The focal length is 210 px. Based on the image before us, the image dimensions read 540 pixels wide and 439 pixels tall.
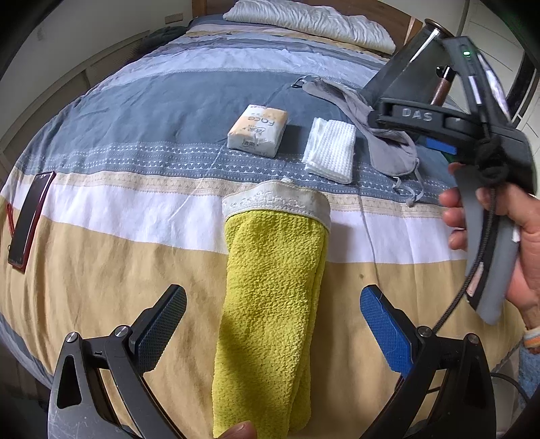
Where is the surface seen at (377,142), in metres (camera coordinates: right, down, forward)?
(0.142, -0.116, 0.235)

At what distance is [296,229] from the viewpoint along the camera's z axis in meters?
0.14

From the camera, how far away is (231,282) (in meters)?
0.12

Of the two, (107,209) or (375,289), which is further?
(107,209)

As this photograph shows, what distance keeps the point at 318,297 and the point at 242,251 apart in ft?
0.19

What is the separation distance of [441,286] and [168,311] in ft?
0.76

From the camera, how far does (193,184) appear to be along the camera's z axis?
18.4cm

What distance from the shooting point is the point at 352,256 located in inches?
6.37

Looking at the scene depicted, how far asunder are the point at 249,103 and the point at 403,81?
0.25m

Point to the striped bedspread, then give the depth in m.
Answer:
(118, 236), 0.150 m

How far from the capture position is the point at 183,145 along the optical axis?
0.21m

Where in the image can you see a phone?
(30, 220)

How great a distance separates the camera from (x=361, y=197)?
193mm

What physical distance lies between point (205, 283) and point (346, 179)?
159 mm

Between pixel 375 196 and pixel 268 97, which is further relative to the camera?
pixel 268 97

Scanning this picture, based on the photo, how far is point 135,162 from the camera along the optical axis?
188 millimetres

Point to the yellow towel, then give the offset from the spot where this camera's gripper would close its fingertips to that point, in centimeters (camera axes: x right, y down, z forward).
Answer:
[270,304], offset (0.0, 1.0, -1.2)

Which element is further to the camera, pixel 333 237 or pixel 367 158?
pixel 367 158

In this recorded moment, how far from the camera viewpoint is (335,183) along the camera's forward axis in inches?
7.90

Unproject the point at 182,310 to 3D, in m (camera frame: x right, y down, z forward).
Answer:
(-0.049, 0.045, 0.101)
